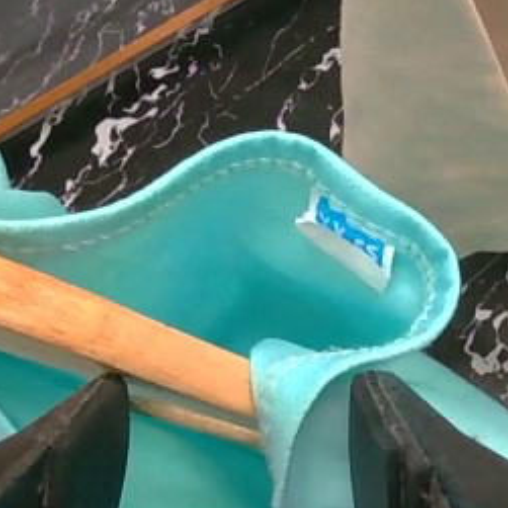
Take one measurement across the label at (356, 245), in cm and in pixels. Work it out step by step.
True size ≈ 2.3 cm
Opposite edges: (309, 209), (390, 272)
Size in pixels = √((390 − 309)² + (272 − 209)²) = 103 px
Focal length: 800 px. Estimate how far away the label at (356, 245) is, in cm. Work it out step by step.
Distance from the camera = focal length × true size ÷ size in pixels = 800 × 2.3 ÷ 103 = 17.9 cm
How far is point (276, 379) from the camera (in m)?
0.14
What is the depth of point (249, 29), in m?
0.59
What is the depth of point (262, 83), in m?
0.57
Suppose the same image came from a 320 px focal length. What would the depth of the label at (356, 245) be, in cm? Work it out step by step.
Distance from the camera = focal length × true size ÷ size in pixels = 320 × 2.3 ÷ 103 = 7.1 cm
